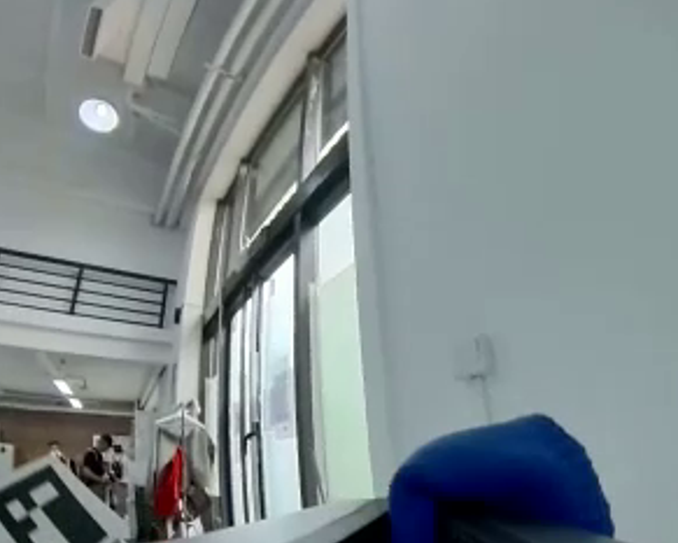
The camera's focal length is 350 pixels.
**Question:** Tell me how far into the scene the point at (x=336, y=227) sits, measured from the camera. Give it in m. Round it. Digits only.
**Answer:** 2.05

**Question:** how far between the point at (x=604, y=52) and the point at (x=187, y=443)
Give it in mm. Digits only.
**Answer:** 3496

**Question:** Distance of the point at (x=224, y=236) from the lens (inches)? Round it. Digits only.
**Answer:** 189

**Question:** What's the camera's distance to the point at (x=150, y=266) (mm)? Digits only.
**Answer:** 5637

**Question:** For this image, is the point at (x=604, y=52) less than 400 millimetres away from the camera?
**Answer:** no

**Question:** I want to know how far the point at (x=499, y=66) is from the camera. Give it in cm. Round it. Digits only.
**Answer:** 81

